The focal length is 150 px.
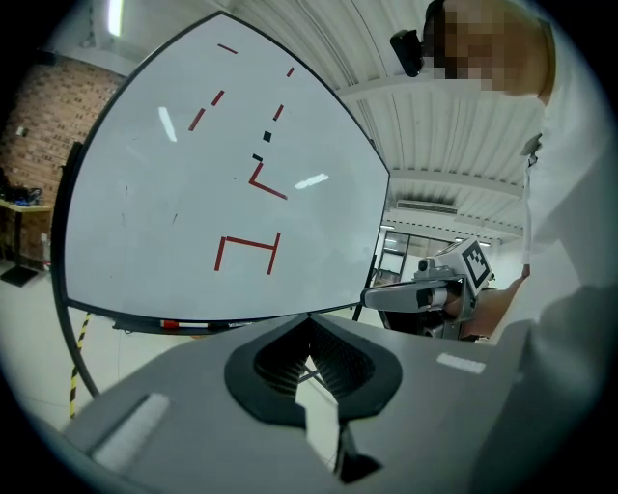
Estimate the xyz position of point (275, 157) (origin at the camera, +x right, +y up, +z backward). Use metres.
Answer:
(-0.090, 0.237, -0.352)

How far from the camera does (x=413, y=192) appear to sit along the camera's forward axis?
2.755m

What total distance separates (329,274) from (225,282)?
1.305 ft

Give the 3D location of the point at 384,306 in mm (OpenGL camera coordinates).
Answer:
(90, -73, -155)

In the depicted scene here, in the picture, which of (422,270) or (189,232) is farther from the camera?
(189,232)

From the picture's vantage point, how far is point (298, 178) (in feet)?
1.357

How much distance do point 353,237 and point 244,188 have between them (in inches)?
20.34

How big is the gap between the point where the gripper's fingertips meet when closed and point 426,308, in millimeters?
134

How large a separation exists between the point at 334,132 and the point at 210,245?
1.874ft

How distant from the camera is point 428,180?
78.72 inches

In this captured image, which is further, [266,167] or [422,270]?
[266,167]

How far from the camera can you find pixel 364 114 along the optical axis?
1.434 m

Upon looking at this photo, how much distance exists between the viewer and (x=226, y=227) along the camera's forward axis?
307 millimetres

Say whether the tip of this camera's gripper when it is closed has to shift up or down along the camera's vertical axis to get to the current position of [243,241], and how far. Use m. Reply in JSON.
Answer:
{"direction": "up", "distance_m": 0.063}

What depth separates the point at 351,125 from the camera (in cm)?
53.3

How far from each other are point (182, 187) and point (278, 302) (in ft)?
1.310

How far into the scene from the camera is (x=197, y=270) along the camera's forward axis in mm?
275

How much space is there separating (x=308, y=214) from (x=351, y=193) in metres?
0.269

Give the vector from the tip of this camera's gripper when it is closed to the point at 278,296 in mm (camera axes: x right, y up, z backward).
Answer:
(-105, -108, -328)

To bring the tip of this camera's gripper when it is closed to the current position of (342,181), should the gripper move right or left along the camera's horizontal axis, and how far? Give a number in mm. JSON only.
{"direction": "right", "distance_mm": 124}

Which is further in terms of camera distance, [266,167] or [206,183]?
[266,167]

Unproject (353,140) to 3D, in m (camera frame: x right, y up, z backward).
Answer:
(0.201, 0.477, -0.561)

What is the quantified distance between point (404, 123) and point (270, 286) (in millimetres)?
2330

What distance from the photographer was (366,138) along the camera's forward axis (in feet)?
2.058

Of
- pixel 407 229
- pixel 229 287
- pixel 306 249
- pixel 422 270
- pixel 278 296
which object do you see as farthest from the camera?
pixel 407 229

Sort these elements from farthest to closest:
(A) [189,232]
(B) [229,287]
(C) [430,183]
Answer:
(C) [430,183], (B) [229,287], (A) [189,232]

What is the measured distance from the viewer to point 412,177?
2.146 metres
